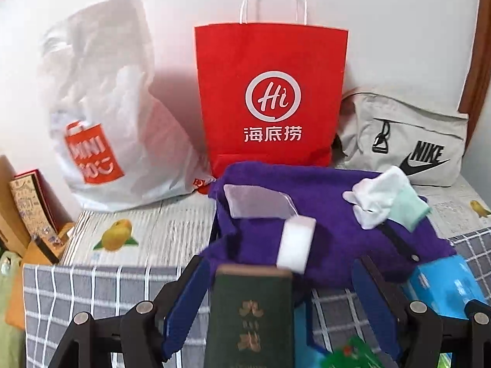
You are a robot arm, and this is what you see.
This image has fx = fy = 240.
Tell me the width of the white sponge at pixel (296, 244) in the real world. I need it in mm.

Roughly 31 mm

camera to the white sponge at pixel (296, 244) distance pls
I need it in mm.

Roughly 240 mm

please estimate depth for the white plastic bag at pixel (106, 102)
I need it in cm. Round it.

Roughly 22 cm

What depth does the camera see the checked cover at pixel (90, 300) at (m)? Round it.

Roughly 0.22 m

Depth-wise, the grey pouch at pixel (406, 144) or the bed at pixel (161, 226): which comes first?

The bed

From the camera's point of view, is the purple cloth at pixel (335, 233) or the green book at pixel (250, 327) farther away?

The purple cloth

